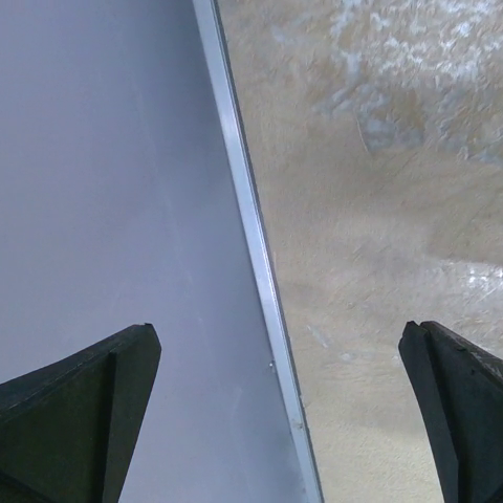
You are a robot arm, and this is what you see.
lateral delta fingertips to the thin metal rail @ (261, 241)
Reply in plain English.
0.014 metres to the left or so.
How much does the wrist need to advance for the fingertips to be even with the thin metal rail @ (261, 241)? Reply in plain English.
Around 0.063 metres forward.
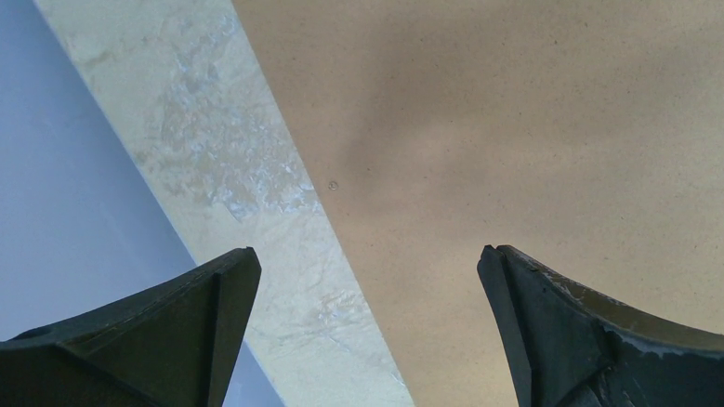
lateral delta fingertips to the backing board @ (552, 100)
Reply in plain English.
0.081 metres to the right or so.
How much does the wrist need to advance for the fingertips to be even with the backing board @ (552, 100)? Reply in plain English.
Around 0.072 metres forward.
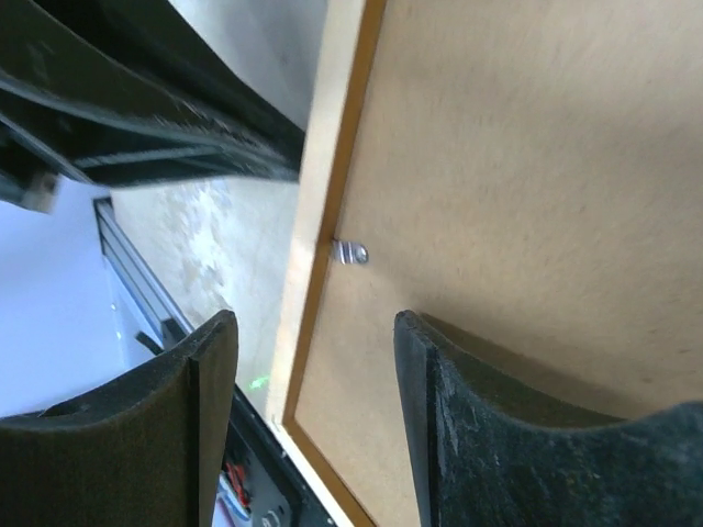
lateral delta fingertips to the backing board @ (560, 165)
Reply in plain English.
0.053 metres to the right or so.
